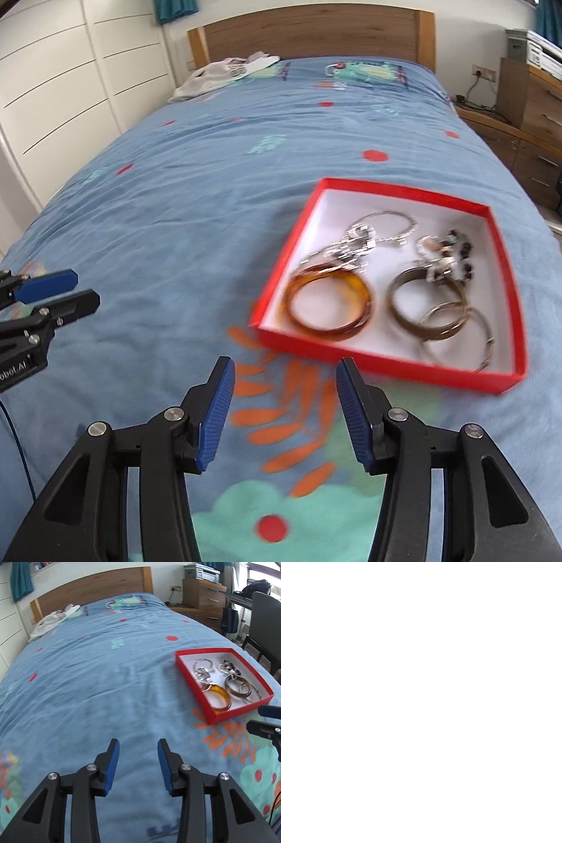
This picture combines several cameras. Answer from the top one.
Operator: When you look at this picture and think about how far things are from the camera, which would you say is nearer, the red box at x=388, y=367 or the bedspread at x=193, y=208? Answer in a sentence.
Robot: Between the red box at x=388, y=367 and the bedspread at x=193, y=208, the one that comes first in depth is the red box.
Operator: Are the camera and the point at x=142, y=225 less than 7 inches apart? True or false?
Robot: False.
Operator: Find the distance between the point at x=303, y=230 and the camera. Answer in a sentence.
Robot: Seen from the camera, the point at x=303, y=230 lies at a depth of 10.1 inches.
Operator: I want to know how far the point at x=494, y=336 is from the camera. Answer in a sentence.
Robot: The distance between the lens and the point at x=494, y=336 is 6.7 inches.
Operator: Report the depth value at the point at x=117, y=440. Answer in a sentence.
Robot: The range from the camera to the point at x=117, y=440 is 2.4 inches.
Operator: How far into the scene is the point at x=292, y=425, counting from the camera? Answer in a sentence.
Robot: The image puts the point at x=292, y=425 at a depth of 6.5 inches.
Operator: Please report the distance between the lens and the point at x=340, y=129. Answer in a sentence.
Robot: In this image, the depth of the point at x=340, y=129 is roughly 19.3 inches.
